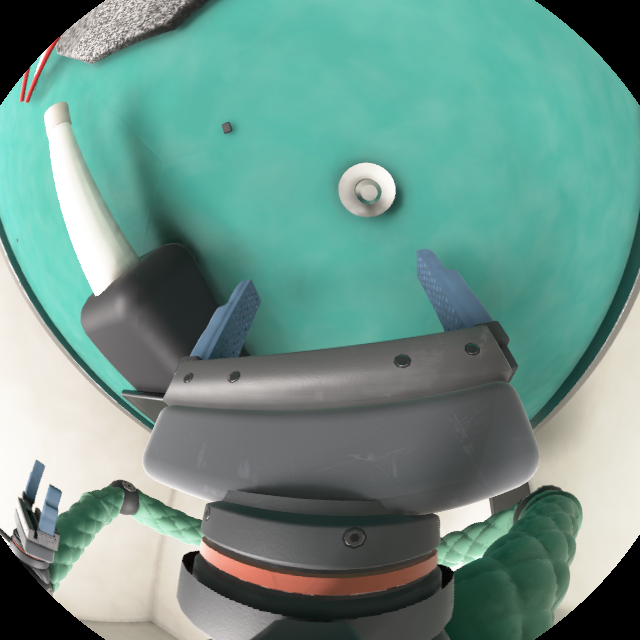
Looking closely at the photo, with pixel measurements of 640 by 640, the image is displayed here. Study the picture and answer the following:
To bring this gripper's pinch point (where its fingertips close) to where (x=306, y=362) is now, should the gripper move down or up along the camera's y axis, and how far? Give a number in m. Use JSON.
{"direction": "down", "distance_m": 0.041}

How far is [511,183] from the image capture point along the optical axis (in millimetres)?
113

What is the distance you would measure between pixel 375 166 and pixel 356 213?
0.110ft

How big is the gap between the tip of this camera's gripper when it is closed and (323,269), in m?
0.03

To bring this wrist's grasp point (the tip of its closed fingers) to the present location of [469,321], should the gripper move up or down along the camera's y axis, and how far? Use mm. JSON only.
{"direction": "down", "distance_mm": 30}

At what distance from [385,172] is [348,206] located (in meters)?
0.03

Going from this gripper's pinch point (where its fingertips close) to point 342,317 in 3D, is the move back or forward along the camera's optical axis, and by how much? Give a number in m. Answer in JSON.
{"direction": "forward", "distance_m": 0.060}

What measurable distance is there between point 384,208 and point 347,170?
3.4 centimetres

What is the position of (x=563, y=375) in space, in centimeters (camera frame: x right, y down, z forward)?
(48.4, 11.0, 26.8)

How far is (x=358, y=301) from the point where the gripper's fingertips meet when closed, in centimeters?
5.5

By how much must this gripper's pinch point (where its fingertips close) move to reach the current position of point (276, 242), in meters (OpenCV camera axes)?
(-0.041, -0.029, 0.017)

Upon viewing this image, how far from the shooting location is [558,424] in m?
0.38

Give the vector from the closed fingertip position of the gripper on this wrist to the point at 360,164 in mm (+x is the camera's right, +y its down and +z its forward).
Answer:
(16, -64, -33)

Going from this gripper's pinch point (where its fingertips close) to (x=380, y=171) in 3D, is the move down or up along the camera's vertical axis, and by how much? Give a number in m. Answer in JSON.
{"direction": "up", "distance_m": 0.061}

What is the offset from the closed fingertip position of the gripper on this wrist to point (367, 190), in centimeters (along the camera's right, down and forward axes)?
(1.9, -4.7, -3.1)

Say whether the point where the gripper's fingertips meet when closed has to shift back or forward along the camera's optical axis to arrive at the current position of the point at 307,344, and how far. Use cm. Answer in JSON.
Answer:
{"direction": "forward", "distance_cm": 8.6}

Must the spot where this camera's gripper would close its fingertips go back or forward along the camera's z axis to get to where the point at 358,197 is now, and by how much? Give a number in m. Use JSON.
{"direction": "back", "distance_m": 0.025}

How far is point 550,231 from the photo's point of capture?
0.13 m

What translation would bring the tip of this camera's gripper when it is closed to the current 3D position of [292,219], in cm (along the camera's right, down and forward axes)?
(-2.8, -4.3, 0.4)

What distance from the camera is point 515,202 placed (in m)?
0.12
